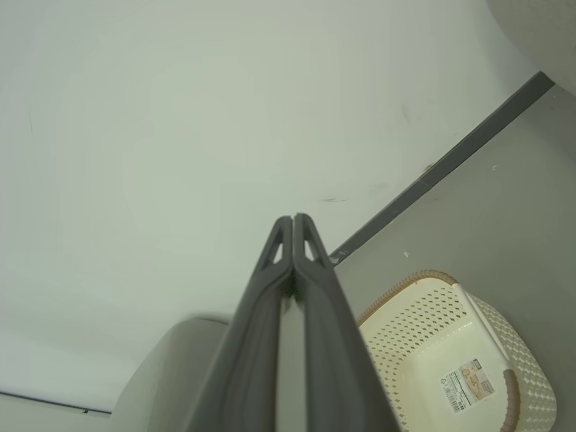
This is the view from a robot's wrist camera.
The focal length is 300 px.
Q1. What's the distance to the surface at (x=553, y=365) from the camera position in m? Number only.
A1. 0.372

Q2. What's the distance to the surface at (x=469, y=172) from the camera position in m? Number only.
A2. 0.590

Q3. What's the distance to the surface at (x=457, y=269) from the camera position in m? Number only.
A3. 0.541

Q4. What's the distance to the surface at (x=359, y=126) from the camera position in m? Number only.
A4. 0.567

